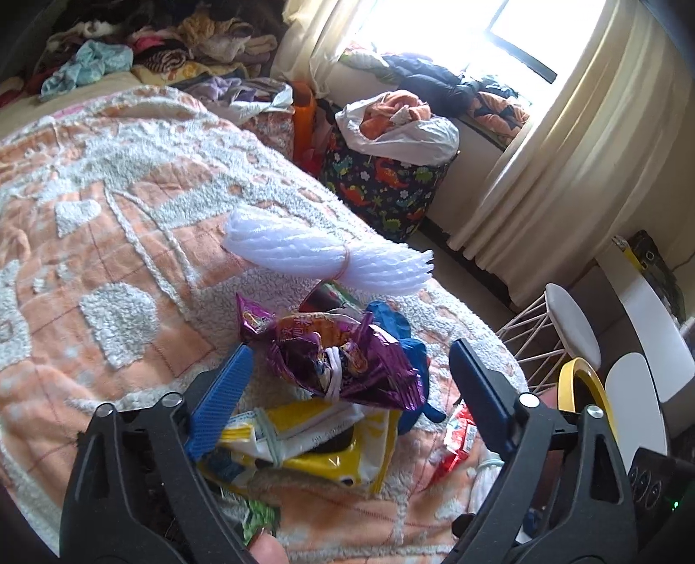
Prompt: Depth reading at the spot at x=346, y=263? [cm]
Response: 17.2

Prompt: Estimate the distance from the camera to the spot at x=300, y=96. [cm]
Response: 110.8

Prompt: Which object lies further away from the lens, the spot at x=172, y=205 or the spot at x=360, y=192?
Response: spot at x=360, y=192

Prompt: If I'm looking through this camera, how far away is the spot at x=255, y=151? [cm]
Response: 28.6

Prompt: Estimate depth: the spot at x=401, y=215. [cm]
Response: 102.4

Prompt: how about the spot at x=277, y=447, is it farther than 5 cm from the camera
Response: yep

Prompt: Taking depth into account, what's the distance between the spot at x=172, y=205 and the spot at x=401, y=215? [cm]
Response: 93.6

